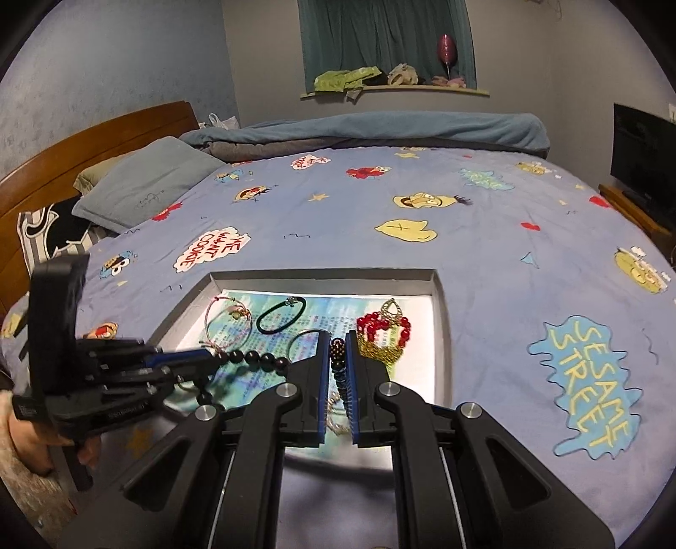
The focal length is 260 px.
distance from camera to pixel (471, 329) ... 22.1 cm
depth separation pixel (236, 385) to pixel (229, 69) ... 149.9 cm
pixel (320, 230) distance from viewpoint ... 44.3 cm
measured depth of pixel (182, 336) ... 27.8 cm
